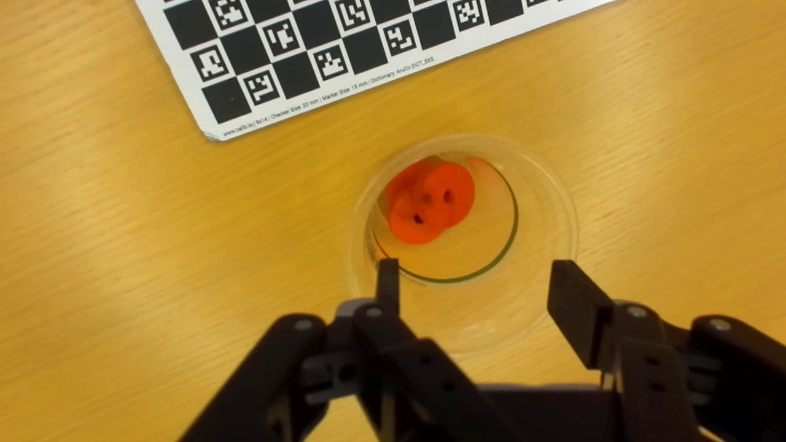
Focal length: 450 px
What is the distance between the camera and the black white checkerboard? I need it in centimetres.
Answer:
23.9
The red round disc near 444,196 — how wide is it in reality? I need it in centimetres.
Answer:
3.8
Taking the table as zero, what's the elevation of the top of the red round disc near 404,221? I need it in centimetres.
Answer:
1.8
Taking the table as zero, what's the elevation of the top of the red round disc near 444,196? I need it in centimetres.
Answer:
2.2
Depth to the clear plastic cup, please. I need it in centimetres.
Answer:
30.8
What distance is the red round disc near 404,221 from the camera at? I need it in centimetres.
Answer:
26.8
